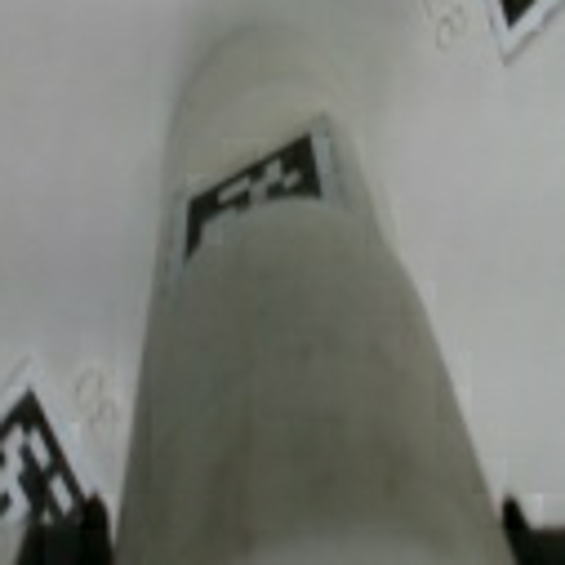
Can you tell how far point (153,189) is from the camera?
Roughly 0.141 m
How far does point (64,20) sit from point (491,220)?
Roughly 0.091 m
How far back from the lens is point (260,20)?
Roughly 0.137 m
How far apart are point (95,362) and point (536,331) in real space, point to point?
Roughly 0.096 m
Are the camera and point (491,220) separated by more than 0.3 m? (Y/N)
N
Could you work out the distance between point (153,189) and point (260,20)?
Roughly 0.029 m
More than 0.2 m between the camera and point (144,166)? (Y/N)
N
